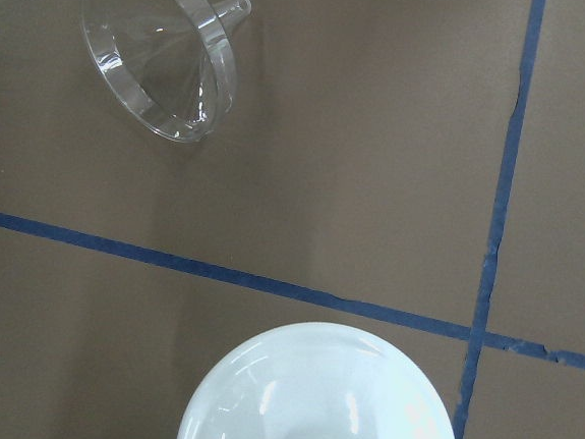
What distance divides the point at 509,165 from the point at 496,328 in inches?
4.45

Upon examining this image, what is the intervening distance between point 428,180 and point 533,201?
2.91 inches

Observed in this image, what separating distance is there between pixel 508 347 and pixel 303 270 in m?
0.149

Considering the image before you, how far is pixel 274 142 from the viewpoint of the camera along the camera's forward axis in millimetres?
337

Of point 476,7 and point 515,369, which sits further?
point 476,7

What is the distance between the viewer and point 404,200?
0.331 m

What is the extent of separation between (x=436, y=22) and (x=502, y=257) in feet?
0.575

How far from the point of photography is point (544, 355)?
0.321 m

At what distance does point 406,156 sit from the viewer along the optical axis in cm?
33.4

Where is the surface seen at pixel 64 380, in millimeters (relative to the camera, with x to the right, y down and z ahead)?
(-156, 110, 321)

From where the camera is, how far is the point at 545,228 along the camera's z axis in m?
0.328

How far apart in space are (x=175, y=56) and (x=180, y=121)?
5.0cm

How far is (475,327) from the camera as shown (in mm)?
322

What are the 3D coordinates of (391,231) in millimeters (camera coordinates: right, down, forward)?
(69, 9, 329)

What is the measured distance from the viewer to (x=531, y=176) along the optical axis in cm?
33.1

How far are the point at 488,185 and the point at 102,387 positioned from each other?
30.1cm

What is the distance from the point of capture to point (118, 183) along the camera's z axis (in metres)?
0.335

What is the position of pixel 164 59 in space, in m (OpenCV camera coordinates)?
(-0.094, -0.117, 0.346)

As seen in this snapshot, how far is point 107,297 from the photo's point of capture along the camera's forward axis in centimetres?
32.6
